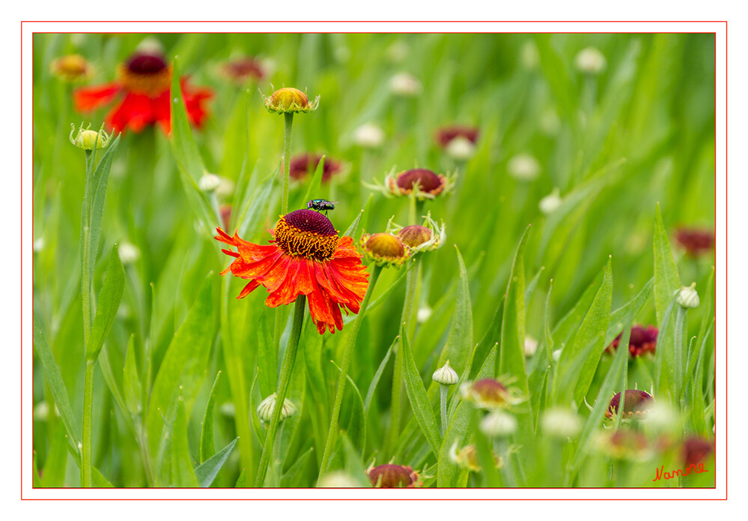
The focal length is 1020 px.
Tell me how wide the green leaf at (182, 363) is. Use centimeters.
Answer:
The green leaf at (182, 363) measures 1.6 cm across.
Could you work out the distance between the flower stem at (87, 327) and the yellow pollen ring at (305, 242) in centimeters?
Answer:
The Euclidean distance from the flower stem at (87, 327) to the yellow pollen ring at (305, 242) measures 8.0 cm.
